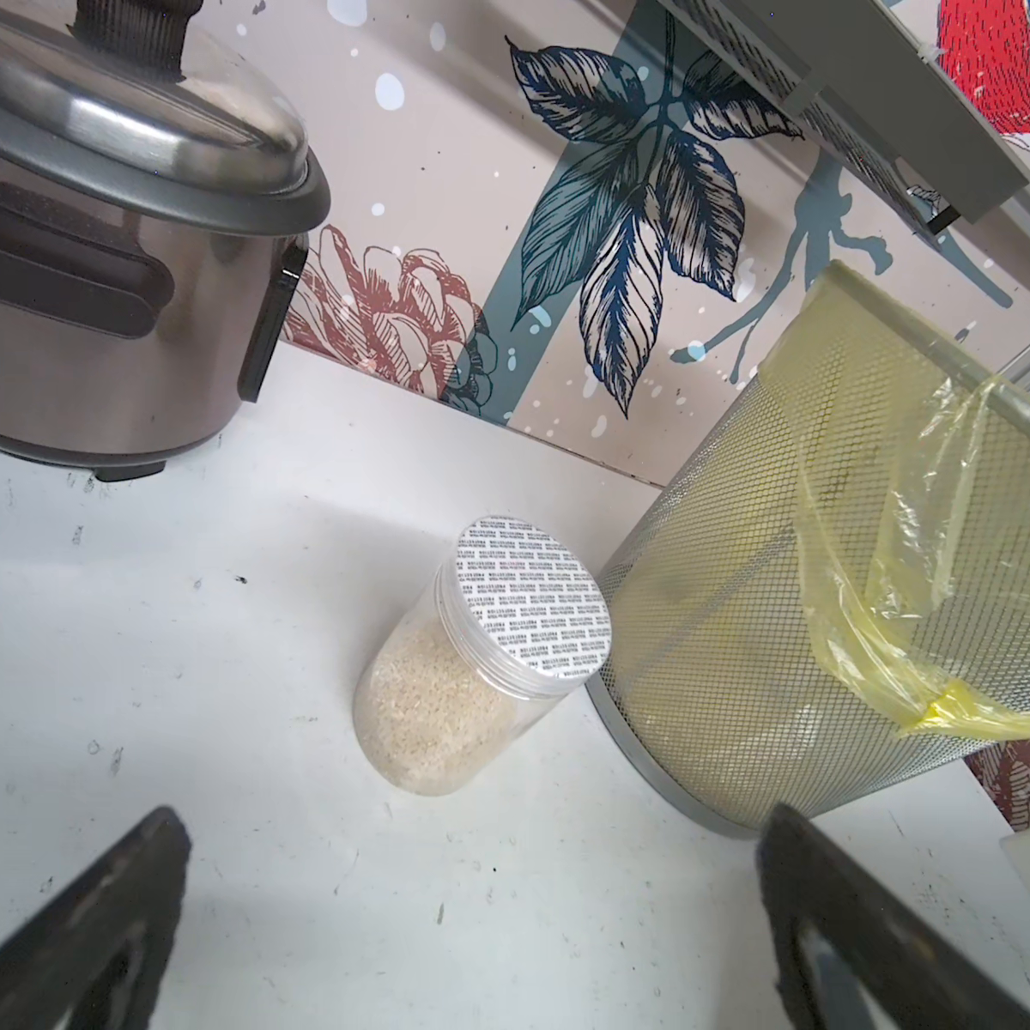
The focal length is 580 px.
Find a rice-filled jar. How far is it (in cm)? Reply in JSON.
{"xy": [497, 641], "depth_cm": 23.0}
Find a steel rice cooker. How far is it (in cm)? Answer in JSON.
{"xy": [85, 187], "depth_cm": 21.0}
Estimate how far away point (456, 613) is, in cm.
24.0
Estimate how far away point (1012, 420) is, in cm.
22.8
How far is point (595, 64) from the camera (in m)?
0.471
